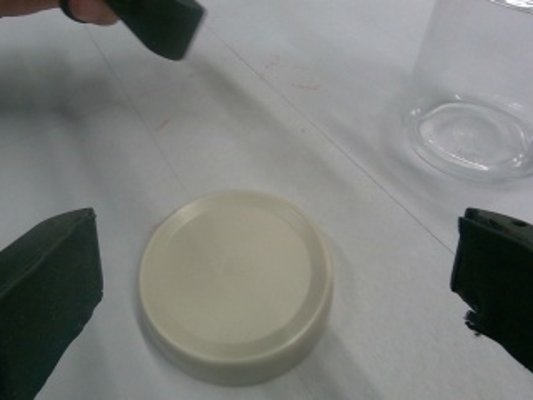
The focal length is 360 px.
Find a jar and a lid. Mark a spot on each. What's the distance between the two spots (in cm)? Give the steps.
Jar: at (503, 92), depth ≈ 23.9 cm
Lid: at (235, 284), depth ≈ 14.6 cm
Difference in the image plane ≈ 20.6 cm
Depth difference = 23.9 - 14.6 = 9.3 cm
Total distance = √(difference in the image plane² + depth difference²) = √(20.6² + 9.3²) = 22.6 cm
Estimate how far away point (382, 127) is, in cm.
22.5
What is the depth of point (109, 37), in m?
0.314
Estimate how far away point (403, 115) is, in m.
0.232
